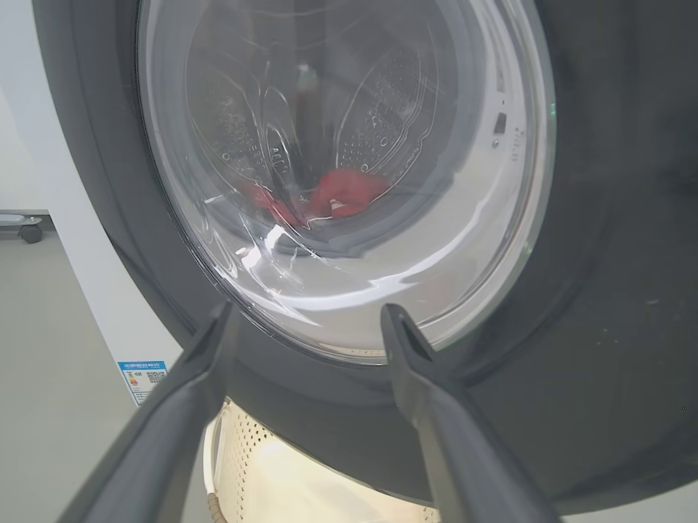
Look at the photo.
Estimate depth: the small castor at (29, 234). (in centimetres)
92.3 centimetres
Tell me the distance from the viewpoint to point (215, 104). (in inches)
13.7 inches
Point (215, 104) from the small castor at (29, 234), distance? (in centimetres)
97.4 centimetres
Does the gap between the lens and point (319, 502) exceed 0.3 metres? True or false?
true
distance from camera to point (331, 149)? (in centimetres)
42.9 centimetres
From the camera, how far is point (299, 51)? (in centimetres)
35.5 centimetres
